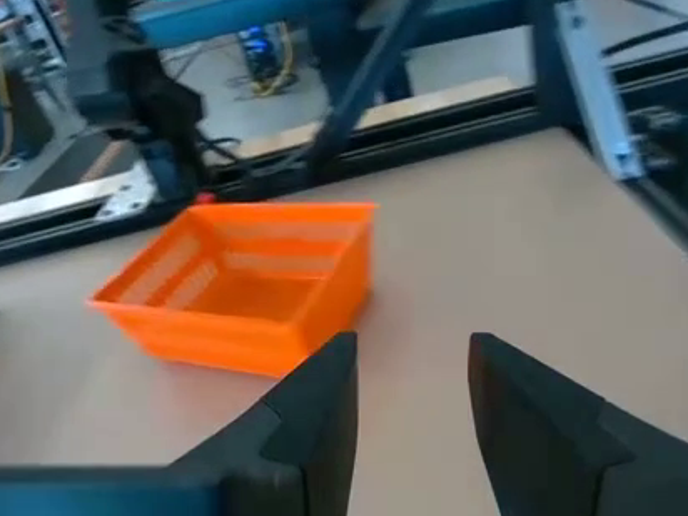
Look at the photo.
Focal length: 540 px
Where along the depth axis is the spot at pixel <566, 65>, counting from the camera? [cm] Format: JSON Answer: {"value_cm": 43.9}
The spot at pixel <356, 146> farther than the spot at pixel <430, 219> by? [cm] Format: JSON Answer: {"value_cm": 10.8}
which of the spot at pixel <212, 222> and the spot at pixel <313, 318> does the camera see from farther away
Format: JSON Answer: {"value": "spot at pixel <212, 222>"}
